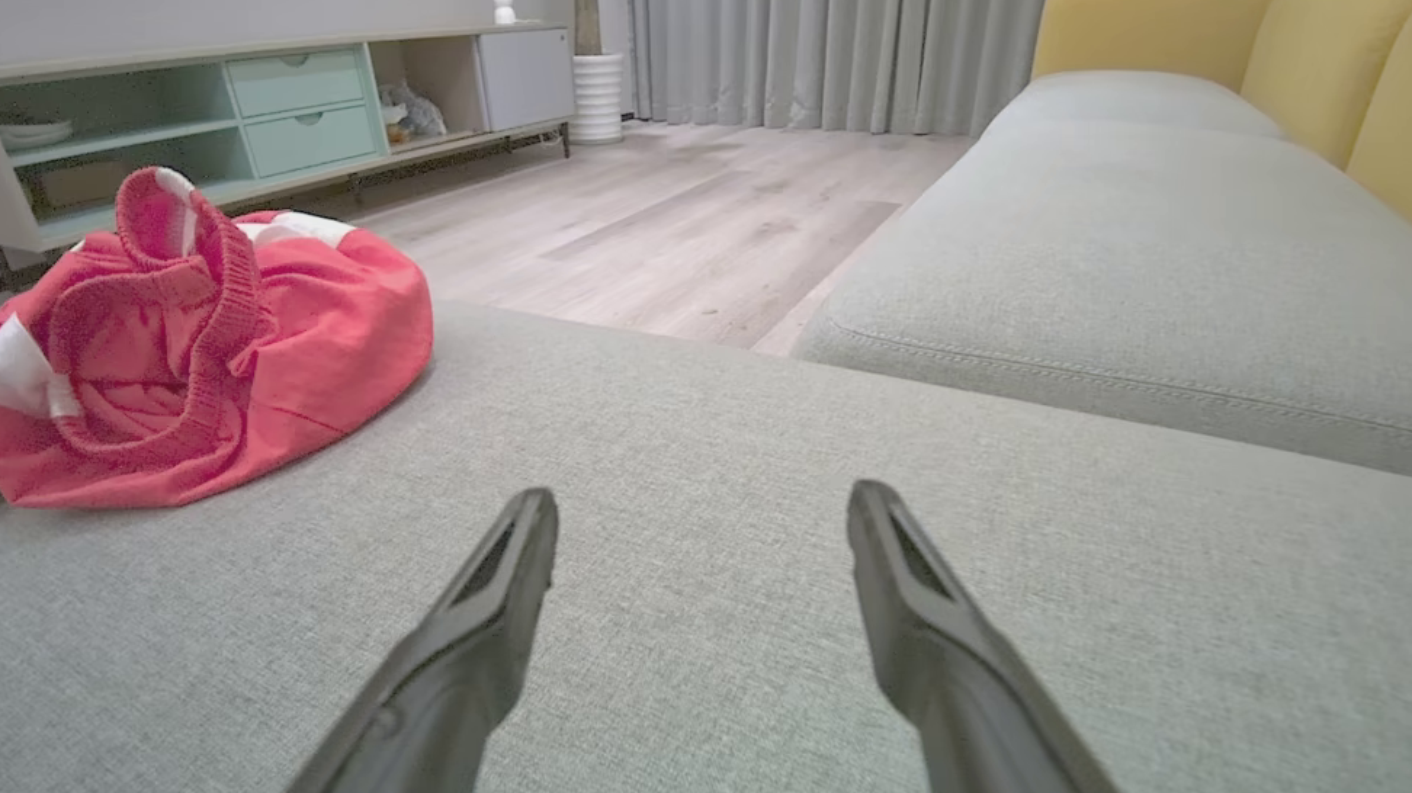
> If the red garment seen at (215,337) were pushed a little toward the right edge of the frame, would it get farther from the centre?
(a) no
(b) yes
a
> If you kept only the pixel columns with index below width / 2, would the grey cushion seen at (1138,272) still be visible?
(a) no
(b) yes
a
